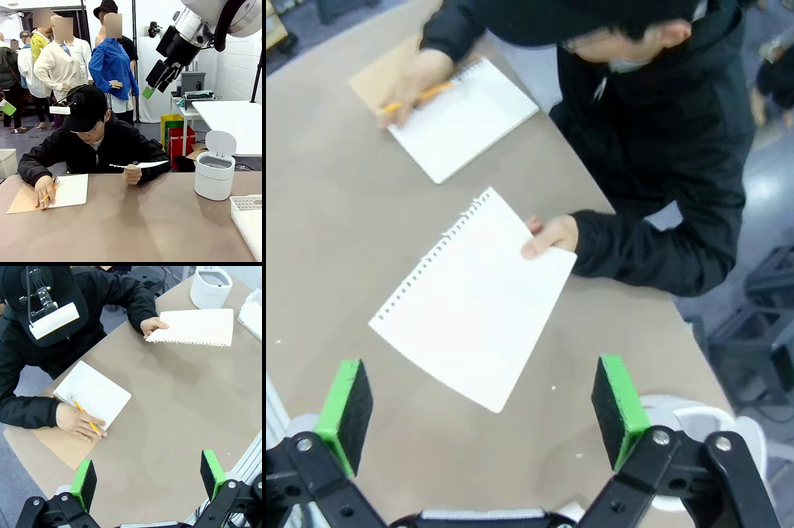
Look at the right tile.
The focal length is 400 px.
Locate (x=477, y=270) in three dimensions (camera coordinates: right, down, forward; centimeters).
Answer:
(-5.2, 0.7, 39.7)

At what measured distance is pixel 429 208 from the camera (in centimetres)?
58.4

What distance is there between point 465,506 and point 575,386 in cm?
24.3

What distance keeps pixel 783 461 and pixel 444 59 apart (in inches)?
76.84

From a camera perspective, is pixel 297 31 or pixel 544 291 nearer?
pixel 544 291

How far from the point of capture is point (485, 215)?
43.0 cm

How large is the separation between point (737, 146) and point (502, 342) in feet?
1.33

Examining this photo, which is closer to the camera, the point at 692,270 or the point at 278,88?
the point at 692,270

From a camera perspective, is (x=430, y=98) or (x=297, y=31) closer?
(x=430, y=98)

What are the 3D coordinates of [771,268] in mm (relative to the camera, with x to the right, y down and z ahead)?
(1025, 15, 1488)

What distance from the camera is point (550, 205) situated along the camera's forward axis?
59.9 cm

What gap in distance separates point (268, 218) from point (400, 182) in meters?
0.24

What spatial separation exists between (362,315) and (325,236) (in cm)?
13.7

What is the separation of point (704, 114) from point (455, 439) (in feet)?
1.83

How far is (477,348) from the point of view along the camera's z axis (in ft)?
1.17

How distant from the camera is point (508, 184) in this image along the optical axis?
0.60 meters

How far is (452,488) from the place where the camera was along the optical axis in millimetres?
510

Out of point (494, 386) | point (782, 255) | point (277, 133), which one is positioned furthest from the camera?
point (782, 255)

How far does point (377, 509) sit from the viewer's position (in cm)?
49.5

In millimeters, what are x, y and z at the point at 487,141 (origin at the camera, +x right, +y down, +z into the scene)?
(-66, -193, 610)

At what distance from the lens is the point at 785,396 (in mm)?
1062

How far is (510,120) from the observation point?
0.62 m

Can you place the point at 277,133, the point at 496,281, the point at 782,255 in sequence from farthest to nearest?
the point at 782,255 → the point at 277,133 → the point at 496,281
